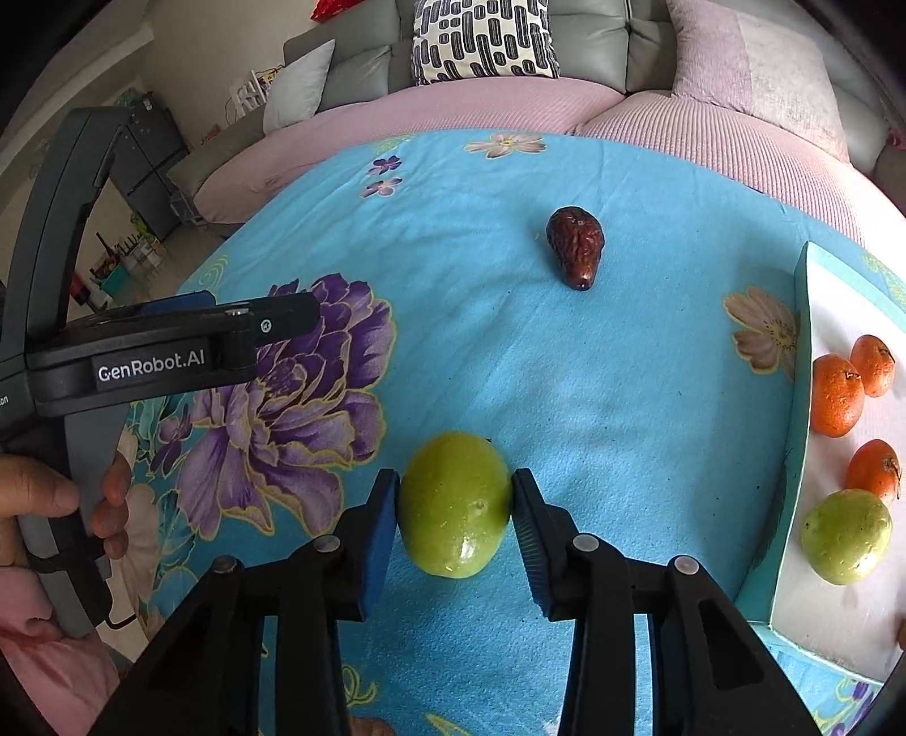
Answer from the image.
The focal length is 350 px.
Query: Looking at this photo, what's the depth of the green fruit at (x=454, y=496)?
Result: approximately 10.1 cm
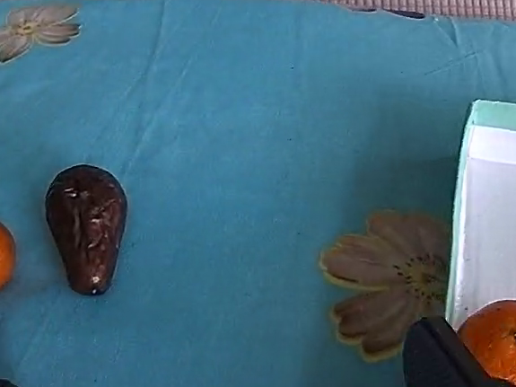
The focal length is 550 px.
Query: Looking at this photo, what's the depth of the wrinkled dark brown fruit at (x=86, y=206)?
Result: approximately 21.6 cm
